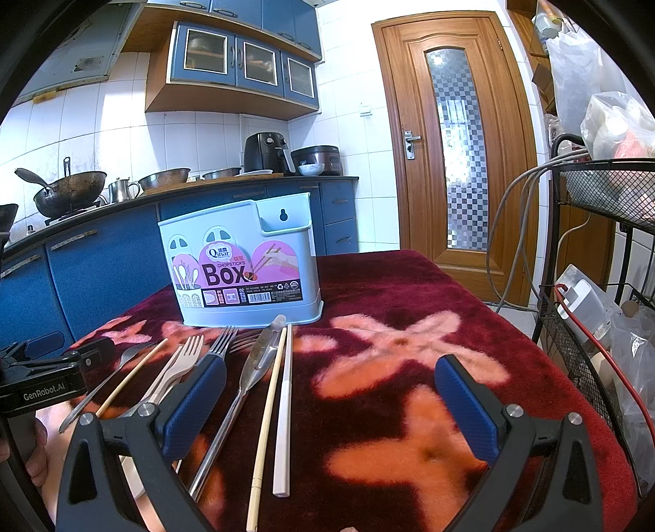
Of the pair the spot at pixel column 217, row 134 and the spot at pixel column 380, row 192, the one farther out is the spot at pixel column 380, row 192.
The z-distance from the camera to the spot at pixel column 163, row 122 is 97cm.
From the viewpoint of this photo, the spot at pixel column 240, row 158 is 145cm away.
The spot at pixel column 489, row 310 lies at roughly 24cm from the camera.
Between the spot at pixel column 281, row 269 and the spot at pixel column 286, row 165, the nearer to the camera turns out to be the spot at pixel column 281, row 269.
